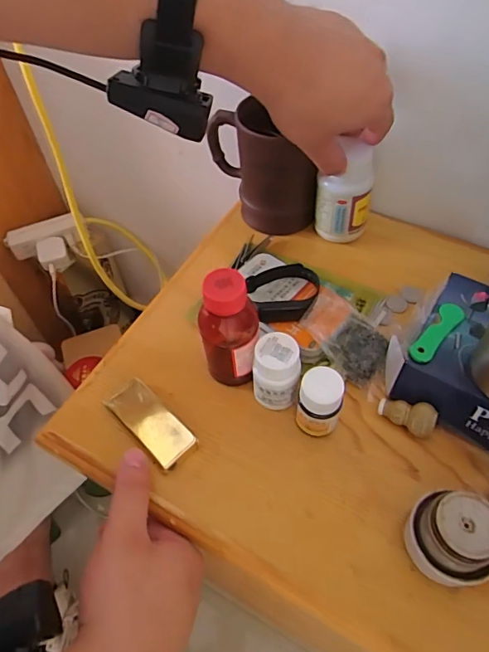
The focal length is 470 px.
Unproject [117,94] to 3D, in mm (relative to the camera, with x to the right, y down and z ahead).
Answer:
(-87, -158, 319)

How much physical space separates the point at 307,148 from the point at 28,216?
0.553 meters

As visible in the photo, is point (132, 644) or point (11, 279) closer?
point (132, 644)

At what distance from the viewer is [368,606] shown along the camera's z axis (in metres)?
0.285

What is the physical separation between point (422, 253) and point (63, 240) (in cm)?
54.2

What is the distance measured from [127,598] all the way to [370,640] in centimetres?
14.6

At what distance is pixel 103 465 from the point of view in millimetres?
346

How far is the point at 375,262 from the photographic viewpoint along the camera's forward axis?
1.496ft

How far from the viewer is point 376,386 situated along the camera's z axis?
1.228 ft

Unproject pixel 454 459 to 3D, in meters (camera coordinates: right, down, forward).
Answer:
(0.153, 0.097, 0.338)

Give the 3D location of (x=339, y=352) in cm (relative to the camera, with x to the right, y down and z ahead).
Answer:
(7.6, 2.1, 37.0)

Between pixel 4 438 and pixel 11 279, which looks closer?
pixel 4 438

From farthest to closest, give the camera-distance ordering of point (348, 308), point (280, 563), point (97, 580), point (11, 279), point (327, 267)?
point (11, 279) > point (327, 267) > point (348, 308) > point (280, 563) > point (97, 580)

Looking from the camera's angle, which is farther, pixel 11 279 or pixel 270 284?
pixel 11 279

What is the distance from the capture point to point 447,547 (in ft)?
0.851

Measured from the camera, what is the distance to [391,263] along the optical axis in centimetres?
45.3

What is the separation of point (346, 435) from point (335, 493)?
45mm

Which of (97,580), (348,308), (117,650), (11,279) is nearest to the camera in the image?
(117,650)

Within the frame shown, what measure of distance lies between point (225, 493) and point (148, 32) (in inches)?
11.63

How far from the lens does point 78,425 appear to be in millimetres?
366

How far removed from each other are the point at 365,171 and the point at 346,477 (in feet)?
0.839

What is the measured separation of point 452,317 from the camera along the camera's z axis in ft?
1.162

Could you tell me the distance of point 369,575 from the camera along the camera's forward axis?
0.294m
